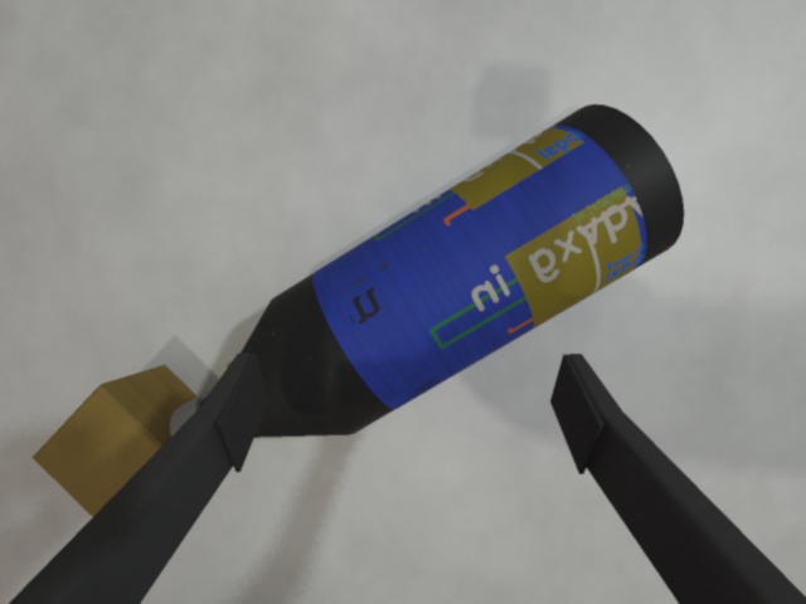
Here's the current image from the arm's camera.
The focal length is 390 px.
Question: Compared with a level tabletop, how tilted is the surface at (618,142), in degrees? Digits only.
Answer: 21

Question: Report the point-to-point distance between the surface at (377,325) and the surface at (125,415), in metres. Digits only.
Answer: 0.120

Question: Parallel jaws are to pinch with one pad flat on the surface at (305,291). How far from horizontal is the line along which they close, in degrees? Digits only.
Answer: 36

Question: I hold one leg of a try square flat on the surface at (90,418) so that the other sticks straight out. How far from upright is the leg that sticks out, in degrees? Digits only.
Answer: 0

